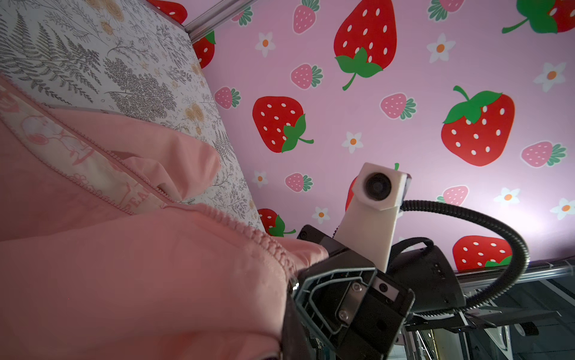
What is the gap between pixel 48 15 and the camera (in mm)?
266

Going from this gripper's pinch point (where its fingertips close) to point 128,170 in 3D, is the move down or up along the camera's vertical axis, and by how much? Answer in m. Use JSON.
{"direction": "up", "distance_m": 0.073}

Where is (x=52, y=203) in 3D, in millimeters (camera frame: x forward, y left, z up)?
(192, 218, -12)

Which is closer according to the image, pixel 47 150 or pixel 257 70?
pixel 47 150

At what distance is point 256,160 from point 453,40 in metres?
0.63

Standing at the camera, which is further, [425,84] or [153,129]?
[425,84]

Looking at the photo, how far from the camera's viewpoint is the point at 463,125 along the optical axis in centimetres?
56.0

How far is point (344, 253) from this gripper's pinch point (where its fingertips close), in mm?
75

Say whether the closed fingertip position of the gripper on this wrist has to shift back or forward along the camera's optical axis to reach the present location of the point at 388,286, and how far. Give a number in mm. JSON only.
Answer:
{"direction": "forward", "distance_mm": 64}

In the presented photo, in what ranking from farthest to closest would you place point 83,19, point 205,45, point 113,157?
point 205,45, point 83,19, point 113,157

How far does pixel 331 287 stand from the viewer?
151mm

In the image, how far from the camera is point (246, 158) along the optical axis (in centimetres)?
72.7

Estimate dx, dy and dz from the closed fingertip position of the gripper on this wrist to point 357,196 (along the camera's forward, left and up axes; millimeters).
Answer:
(87, -71, 44)

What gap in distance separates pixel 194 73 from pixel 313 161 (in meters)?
0.43

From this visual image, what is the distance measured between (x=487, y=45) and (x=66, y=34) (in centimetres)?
85.8

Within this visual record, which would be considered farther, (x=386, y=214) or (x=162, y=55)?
(x=162, y=55)

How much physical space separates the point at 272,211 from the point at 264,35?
54.0 cm

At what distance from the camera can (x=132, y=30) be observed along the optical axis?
15.56 inches

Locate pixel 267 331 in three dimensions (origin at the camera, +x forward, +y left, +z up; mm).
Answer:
(73, 4, -48)

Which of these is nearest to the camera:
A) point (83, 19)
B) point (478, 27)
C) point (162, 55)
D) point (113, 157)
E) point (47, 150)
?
point (47, 150)

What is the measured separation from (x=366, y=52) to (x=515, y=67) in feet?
1.18

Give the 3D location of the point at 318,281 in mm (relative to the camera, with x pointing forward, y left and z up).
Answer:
(116, -23, -50)

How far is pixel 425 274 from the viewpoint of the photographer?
20.2 cm

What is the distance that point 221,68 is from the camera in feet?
2.19

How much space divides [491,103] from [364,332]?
0.71 metres

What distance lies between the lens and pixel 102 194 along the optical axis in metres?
0.22

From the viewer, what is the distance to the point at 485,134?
0.55 m
